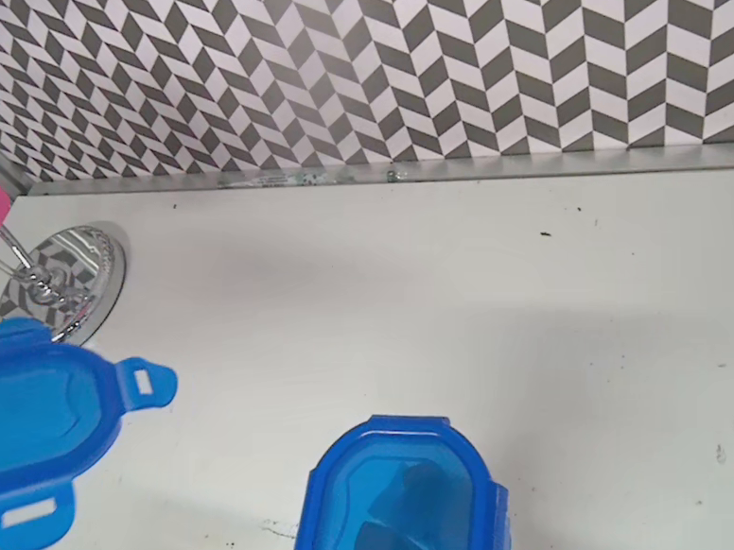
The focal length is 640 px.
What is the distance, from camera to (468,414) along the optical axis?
417 mm

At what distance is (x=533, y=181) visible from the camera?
0.506 meters

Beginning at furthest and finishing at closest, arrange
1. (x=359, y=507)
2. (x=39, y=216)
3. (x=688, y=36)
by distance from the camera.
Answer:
(x=39, y=216)
(x=688, y=36)
(x=359, y=507)

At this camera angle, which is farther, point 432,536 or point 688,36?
point 688,36

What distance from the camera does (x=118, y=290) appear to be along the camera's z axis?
0.604m

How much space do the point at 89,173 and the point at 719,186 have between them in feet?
2.045

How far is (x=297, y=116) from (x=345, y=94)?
56 millimetres

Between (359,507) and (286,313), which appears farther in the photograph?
(286,313)

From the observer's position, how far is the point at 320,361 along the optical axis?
1.572 ft

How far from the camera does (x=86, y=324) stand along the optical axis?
592 mm

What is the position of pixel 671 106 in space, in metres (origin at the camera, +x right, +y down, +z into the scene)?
(0.207, -0.106, 0.456)

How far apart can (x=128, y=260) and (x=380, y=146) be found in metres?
0.273

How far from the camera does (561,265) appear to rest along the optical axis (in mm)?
458

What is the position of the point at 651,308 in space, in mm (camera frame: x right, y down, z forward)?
(182, 22, 419)

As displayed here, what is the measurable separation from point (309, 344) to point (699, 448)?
0.267m

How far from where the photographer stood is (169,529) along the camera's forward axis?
1.453ft

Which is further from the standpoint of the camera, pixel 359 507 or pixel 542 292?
pixel 542 292

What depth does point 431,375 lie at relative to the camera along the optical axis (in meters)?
0.442

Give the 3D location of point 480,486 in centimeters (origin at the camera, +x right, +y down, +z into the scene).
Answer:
(4.5, 7.9, 24.8)

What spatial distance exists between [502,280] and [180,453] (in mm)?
273

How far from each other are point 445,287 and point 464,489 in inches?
9.46

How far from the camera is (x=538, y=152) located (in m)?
0.516

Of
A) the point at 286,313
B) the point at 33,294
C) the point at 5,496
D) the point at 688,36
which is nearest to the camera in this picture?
the point at 5,496
